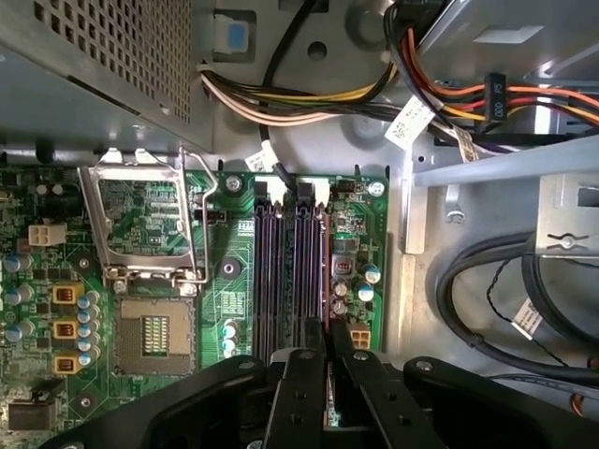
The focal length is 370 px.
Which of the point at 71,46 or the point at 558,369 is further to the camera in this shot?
the point at 558,369

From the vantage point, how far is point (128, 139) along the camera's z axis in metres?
0.144

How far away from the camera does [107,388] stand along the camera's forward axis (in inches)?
7.68

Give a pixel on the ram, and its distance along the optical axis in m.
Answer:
[326, 281], 0.181 m

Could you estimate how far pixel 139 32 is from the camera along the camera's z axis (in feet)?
0.341

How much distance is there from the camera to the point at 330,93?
193mm

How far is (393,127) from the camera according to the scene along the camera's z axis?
0.163 m

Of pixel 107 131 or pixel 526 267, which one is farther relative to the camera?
pixel 526 267

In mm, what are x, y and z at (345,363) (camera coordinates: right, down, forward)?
(14, 42, 115)

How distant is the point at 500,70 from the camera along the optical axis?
0.160 meters

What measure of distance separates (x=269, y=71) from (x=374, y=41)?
0.058m

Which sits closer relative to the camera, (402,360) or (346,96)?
(346,96)

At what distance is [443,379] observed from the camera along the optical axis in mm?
101

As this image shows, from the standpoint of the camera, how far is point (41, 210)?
0.185 m

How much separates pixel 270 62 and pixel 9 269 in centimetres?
16.6

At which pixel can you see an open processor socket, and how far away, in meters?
(149, 333), 0.192 meters

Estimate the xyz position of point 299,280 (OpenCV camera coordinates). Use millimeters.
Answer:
(0, 26, 185)

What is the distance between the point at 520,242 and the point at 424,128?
80 mm

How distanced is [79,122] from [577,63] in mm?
190
